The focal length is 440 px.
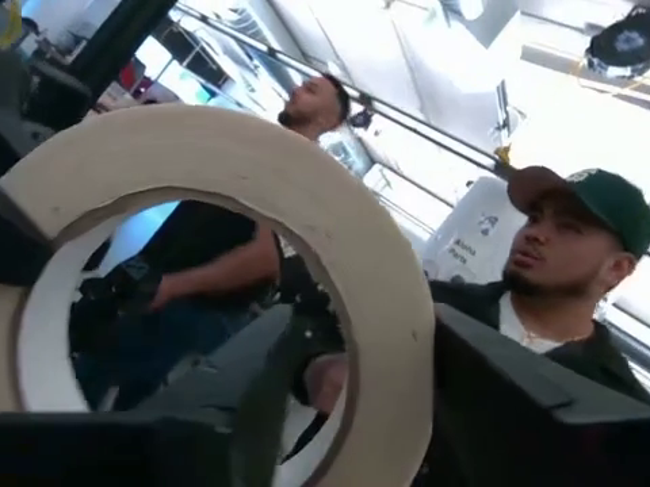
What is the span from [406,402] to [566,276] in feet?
1.928

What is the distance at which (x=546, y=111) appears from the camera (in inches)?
121.66

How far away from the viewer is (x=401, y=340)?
9.1 cm

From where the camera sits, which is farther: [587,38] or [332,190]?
[587,38]

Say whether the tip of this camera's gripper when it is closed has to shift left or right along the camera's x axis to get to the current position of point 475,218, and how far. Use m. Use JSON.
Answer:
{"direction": "right", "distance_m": 0.355}

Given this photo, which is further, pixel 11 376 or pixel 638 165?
pixel 638 165

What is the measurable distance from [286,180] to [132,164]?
33mm

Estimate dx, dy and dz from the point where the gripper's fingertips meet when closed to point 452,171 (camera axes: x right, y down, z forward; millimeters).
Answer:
(1180, -693, 3995)

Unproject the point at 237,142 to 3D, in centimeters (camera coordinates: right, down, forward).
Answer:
(-1.8, -2.1, 9.2)

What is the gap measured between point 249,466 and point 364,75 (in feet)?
15.263

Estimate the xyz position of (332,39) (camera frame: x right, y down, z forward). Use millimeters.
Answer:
(73, -2023, 4364)

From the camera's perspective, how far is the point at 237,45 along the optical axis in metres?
4.364

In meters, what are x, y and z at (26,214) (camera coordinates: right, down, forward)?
(-0.067, -0.007, 0.096)

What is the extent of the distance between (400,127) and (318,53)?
4.113 ft

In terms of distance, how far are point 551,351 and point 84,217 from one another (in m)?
0.610

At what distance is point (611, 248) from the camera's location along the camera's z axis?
0.581 metres

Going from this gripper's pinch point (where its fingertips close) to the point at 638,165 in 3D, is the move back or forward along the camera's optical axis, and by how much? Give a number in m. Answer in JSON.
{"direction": "forward", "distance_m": 2.753}

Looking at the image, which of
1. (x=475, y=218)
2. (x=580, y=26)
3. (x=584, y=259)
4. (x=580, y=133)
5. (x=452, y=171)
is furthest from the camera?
(x=452, y=171)

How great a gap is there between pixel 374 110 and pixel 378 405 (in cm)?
445.2

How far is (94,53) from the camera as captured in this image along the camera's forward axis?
502mm

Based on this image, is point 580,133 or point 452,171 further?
point 452,171

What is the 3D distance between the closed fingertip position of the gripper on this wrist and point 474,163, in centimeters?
397.7

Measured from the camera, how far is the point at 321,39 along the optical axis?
4470 mm

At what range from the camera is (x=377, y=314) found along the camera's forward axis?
0.297 feet

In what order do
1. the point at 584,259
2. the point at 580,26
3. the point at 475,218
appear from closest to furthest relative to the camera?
the point at 584,259, the point at 475,218, the point at 580,26

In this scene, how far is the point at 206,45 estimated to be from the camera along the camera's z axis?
14.008ft

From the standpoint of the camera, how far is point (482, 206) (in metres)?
1.067
